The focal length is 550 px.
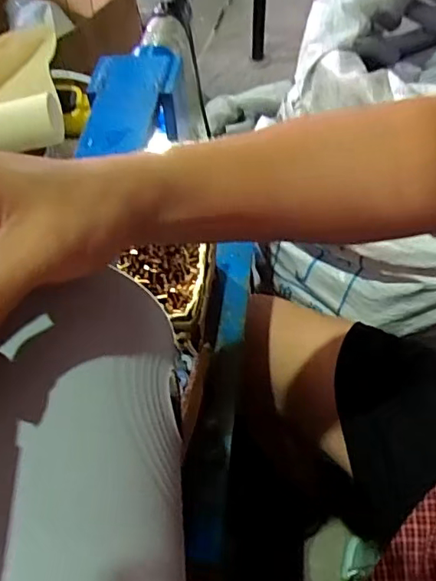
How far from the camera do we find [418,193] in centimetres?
32.1

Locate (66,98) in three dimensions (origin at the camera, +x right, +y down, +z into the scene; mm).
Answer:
(-178, -225, 633)

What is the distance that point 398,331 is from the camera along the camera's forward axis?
2.201 ft

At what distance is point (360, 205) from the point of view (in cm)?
31.5

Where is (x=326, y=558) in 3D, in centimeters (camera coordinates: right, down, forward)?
(20.2, 50.6, 103.5)

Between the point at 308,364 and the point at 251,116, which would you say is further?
the point at 251,116

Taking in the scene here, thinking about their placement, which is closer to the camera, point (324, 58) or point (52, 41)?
point (324, 58)

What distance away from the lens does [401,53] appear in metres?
0.746

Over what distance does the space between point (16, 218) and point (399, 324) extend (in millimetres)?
555

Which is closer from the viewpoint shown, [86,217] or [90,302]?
[86,217]

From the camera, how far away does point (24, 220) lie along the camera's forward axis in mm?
197

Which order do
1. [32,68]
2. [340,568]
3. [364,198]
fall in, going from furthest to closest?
[340,568] → [32,68] → [364,198]

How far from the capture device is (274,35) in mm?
1830

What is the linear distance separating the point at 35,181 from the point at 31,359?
7.8 cm

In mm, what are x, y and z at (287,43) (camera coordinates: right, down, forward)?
(229, -823, 1846)

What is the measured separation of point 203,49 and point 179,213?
67.28 inches

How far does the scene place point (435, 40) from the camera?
0.740 m

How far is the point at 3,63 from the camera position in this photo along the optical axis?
589 mm

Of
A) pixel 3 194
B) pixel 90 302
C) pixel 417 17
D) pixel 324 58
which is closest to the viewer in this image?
pixel 3 194

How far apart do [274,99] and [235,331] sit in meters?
1.043

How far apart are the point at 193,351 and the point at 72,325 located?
7.48 inches

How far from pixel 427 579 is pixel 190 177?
35.7 centimetres

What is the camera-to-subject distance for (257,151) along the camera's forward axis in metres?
0.284
